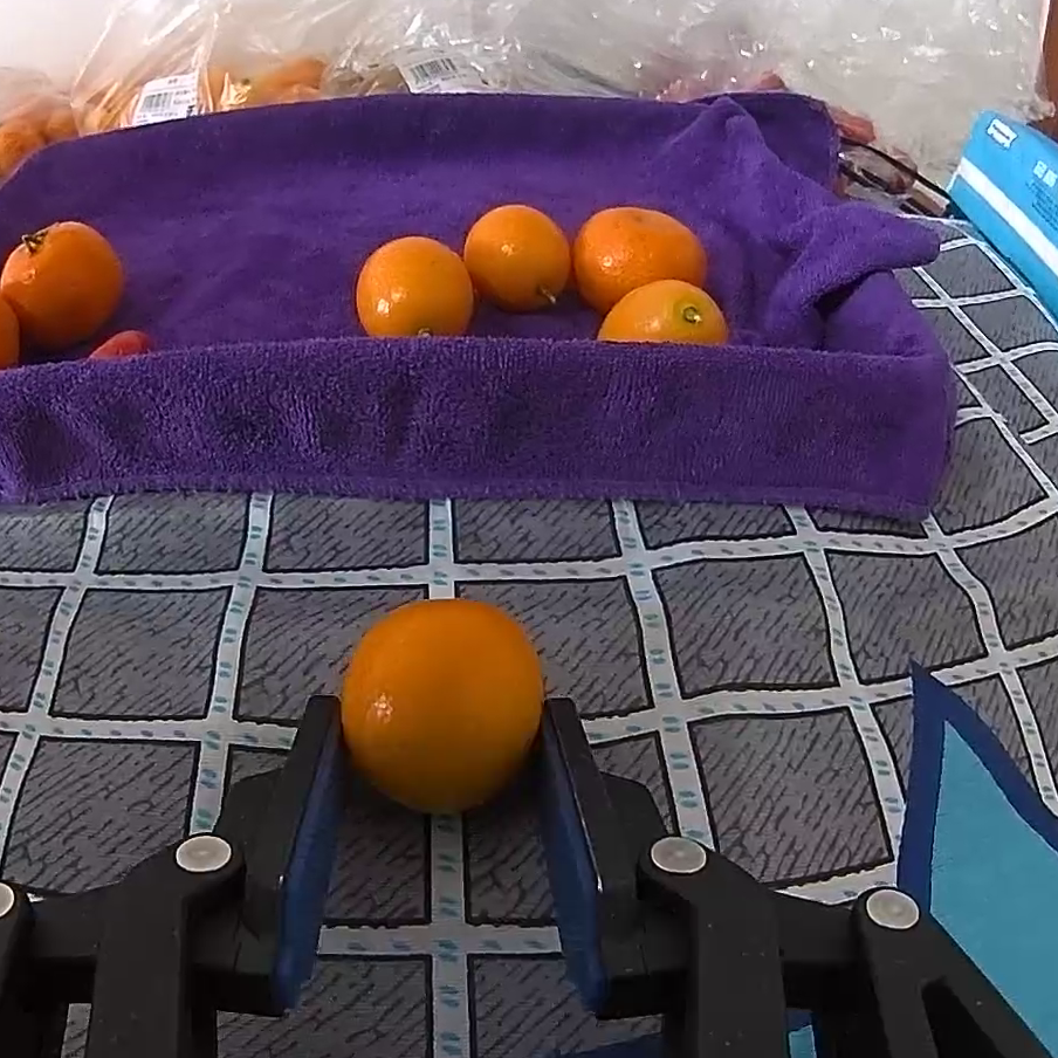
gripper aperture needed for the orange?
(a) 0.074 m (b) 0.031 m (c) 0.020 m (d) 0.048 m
b

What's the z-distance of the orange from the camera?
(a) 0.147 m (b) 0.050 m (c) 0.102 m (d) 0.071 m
c

